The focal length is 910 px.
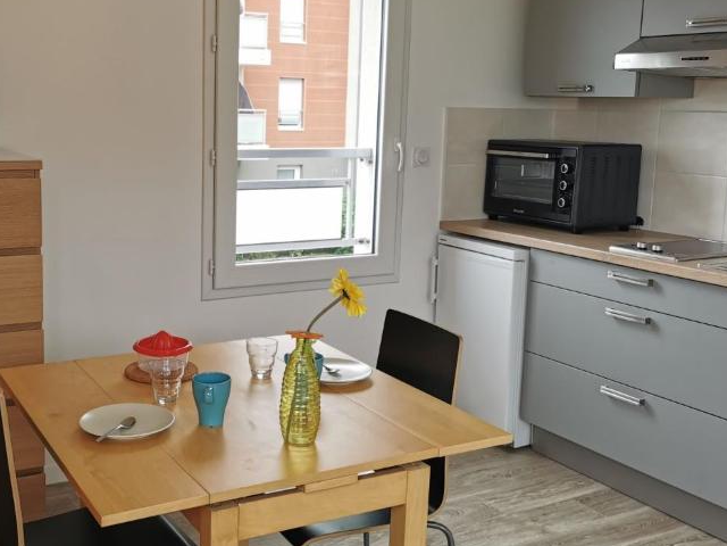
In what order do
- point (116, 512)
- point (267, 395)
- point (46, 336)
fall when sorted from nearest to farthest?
point (116, 512)
point (267, 395)
point (46, 336)

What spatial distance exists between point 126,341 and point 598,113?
8.35 ft

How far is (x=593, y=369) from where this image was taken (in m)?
3.84

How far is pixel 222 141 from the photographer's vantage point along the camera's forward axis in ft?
12.2

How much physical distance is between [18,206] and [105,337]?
92 cm

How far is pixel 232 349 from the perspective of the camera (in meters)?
2.75

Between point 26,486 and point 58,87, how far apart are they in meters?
1.44

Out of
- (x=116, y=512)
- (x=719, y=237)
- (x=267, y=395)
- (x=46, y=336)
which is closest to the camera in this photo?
(x=116, y=512)

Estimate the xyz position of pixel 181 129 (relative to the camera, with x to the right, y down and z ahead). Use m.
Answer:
(-0.73, -0.58, 3.62)

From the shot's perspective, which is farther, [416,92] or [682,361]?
[416,92]

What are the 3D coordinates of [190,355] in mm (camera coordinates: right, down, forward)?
(-510, 243, 2665)

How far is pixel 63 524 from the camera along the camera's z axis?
7.37 feet

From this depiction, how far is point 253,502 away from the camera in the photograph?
1.90 meters

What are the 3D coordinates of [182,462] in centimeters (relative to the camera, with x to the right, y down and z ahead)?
(-38, 40, 192)

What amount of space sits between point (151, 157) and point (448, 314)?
65.1 inches

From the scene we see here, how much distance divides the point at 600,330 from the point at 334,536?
184cm

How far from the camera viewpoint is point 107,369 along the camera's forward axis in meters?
2.51

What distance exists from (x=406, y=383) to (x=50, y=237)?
1568 mm

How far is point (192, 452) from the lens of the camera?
198cm

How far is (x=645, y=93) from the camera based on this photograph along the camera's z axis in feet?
13.1

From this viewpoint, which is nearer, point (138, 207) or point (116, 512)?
point (116, 512)

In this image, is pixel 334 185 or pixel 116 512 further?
pixel 334 185

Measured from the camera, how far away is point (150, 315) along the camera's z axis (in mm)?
3681
